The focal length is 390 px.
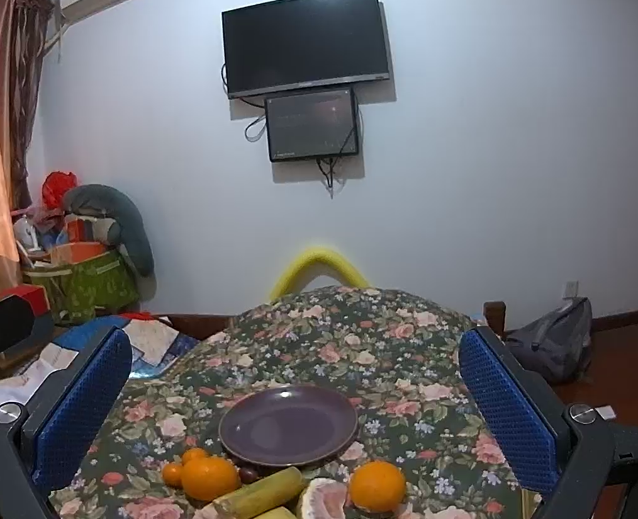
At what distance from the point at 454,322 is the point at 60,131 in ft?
7.562

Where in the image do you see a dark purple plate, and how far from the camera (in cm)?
[288, 426], 53.1 cm

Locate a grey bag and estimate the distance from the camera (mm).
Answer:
[557, 337], 1356 mm

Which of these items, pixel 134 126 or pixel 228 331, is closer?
pixel 228 331

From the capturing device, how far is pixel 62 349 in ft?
3.362

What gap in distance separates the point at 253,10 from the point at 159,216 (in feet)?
3.697

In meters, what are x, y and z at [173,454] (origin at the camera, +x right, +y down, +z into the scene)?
(-0.193, 0.272, 0.461)

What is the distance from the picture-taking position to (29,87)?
1677 millimetres

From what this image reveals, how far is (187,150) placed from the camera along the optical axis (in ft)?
5.835

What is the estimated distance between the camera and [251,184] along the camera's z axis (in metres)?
1.768

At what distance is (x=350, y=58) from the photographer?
1.487 metres

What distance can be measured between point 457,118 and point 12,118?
93.71 inches

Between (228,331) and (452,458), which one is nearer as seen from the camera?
(452,458)

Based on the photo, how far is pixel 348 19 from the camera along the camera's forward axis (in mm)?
1442

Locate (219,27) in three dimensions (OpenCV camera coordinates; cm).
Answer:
(-47.4, -111.7, 160.2)

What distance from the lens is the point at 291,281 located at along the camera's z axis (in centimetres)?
181.1

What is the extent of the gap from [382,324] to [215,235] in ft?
4.002

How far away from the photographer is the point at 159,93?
1.730 m

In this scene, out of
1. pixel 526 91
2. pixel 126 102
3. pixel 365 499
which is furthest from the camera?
pixel 126 102
